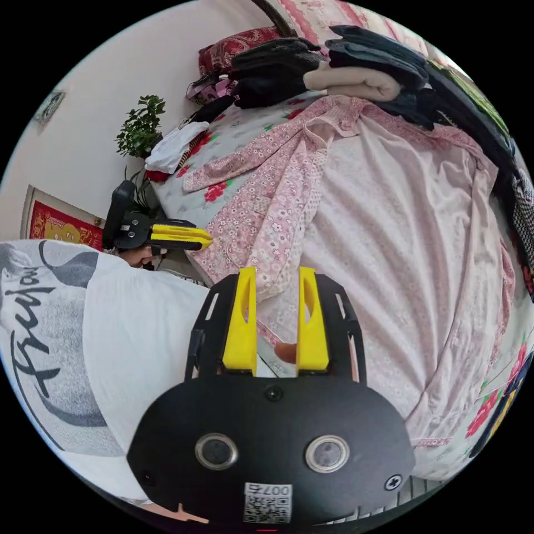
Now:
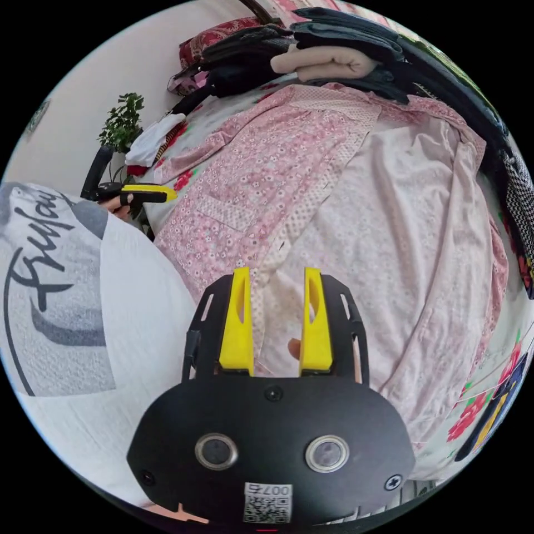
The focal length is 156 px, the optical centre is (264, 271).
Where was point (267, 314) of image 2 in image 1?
hidden
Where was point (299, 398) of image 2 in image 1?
on the gripper
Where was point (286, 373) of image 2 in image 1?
hidden
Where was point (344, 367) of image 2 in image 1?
on the gripper
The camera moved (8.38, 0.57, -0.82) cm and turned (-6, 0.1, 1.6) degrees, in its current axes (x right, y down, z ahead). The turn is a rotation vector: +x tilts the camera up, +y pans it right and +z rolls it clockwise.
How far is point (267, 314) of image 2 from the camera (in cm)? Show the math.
In image 1: hidden, so can't triangulate
Estimated depth: about 18.7 cm
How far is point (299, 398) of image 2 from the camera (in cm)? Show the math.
In image 1: it moves with the camera, so can't triangulate
Estimated depth: about 4.2 cm
